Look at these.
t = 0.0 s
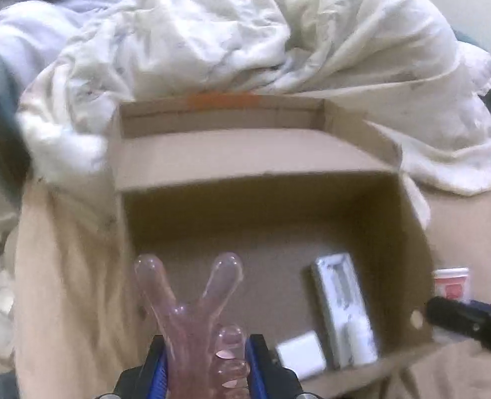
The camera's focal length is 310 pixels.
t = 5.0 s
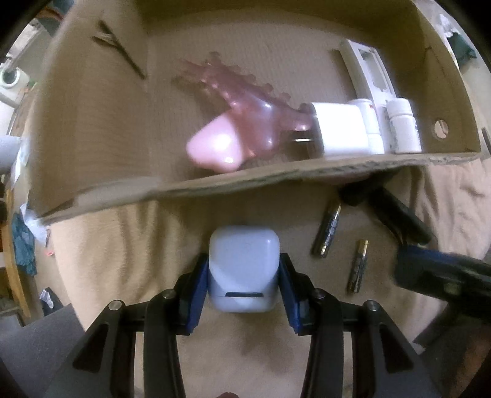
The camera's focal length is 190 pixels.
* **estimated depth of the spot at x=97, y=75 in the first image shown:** 35.3 cm.
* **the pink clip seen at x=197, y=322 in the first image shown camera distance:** 12.8 cm.
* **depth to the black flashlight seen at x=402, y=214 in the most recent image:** 12.0 cm.
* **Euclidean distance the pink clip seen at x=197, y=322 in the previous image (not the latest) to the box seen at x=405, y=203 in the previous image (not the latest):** 26.6 cm.
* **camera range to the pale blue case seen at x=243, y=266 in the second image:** 10.2 cm.
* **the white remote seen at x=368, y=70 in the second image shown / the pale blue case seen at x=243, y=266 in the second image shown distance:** 19.9 cm.
